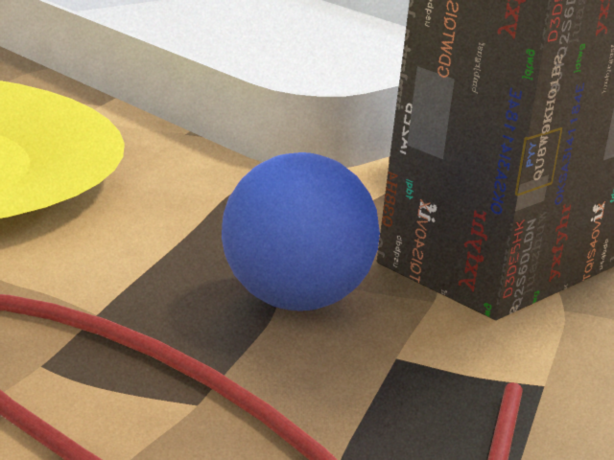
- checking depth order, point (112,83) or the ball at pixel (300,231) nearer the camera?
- the ball at pixel (300,231)
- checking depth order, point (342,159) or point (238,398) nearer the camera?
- point (238,398)
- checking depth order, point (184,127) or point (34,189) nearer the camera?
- point (34,189)
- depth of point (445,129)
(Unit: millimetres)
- 451 mm
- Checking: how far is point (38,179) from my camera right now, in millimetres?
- 516 mm
